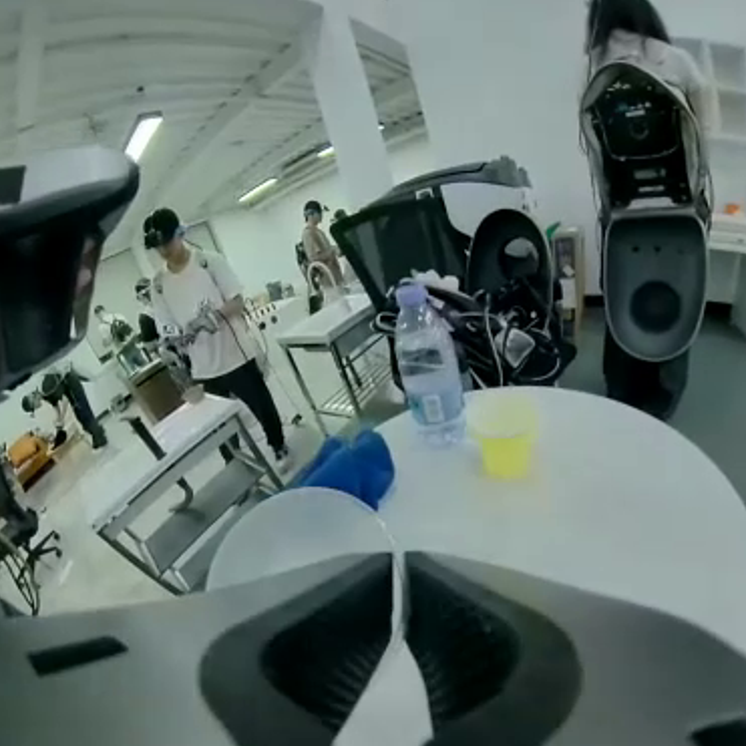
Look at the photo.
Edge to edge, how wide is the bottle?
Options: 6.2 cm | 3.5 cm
6.2 cm
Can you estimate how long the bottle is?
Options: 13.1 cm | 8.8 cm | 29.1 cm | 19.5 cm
19.5 cm
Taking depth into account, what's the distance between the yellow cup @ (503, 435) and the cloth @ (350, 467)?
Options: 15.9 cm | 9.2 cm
15.9 cm
